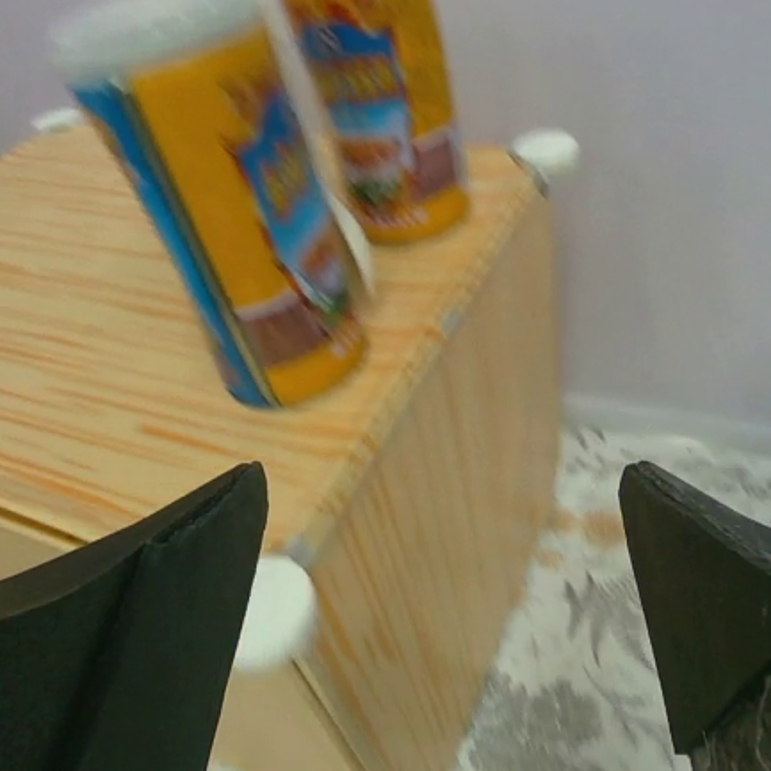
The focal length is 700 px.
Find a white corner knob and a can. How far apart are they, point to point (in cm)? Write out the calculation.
White corner knob: at (282, 618), depth ≈ 20.8 cm
Can: at (170, 70), depth ≈ 20.1 cm
Gap in the image plane ≈ 16.4 cm
Depth gap = 20.8 − 20.1 = 0.7 cm
Distance = √(gap in the image plane² + depth gap²) = √(16.4² + 0.7²) = 16.4 cm
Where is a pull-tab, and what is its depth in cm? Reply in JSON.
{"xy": [353, 230], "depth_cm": 29.9}
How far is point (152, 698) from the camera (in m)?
0.10
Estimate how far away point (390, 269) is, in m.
0.35
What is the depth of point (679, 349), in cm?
62.2
